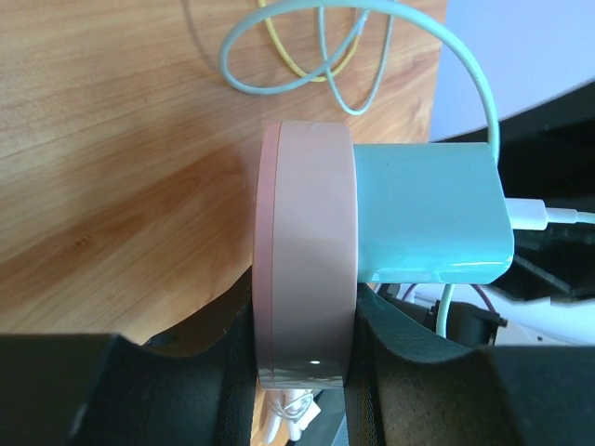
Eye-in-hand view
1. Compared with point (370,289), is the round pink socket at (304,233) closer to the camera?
Yes.
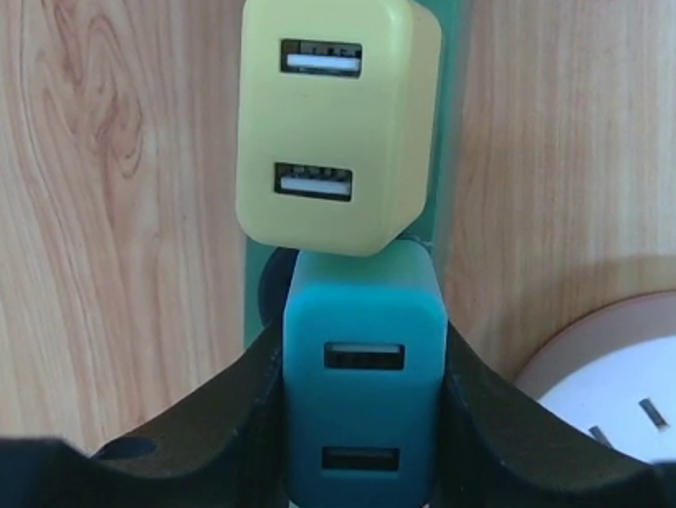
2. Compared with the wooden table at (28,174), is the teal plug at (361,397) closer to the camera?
Yes.
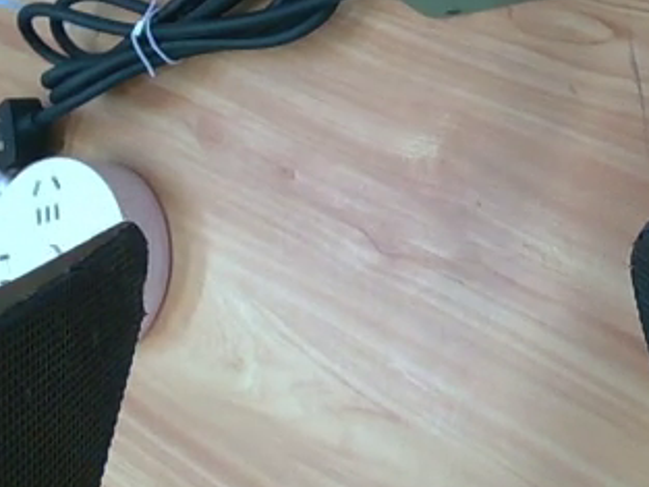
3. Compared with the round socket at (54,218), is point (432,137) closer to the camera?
Yes.
